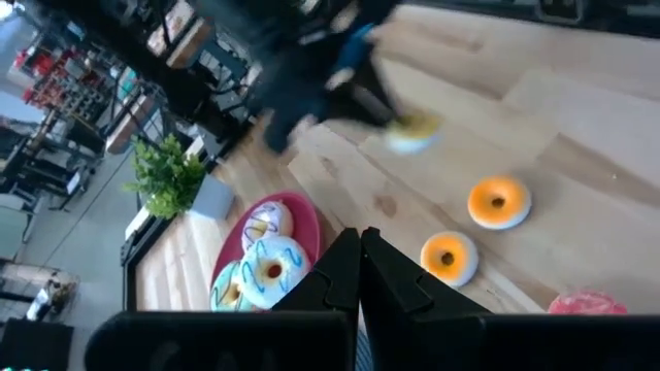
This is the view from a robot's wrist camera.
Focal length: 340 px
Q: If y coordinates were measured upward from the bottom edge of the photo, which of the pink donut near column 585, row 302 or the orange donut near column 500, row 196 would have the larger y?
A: the orange donut
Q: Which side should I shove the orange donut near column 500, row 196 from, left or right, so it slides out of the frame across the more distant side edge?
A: right
